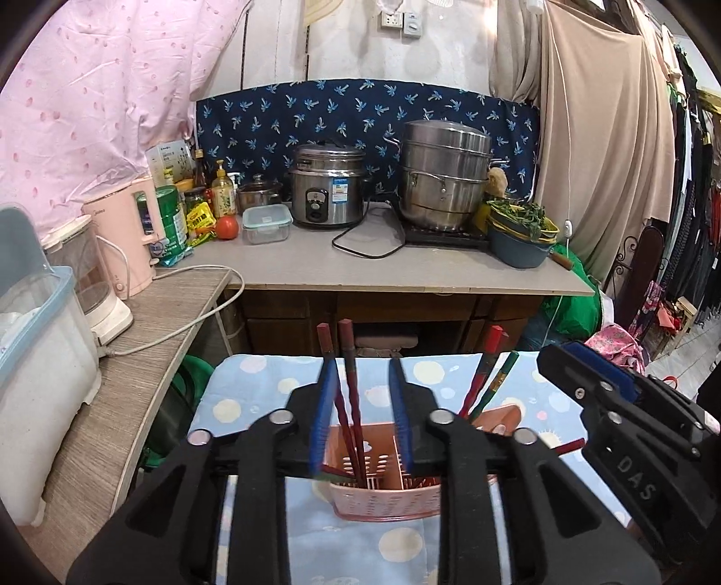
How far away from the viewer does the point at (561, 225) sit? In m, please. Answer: It's roughly 0.936 m from the lens.
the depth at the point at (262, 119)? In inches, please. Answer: Close to 34.8 in.
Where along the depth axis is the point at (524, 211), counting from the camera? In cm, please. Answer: That's 66.1 cm.
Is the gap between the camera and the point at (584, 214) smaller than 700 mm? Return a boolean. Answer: False
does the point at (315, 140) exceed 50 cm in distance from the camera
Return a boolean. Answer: True
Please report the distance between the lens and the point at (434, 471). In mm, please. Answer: Its depth is about 66 mm.
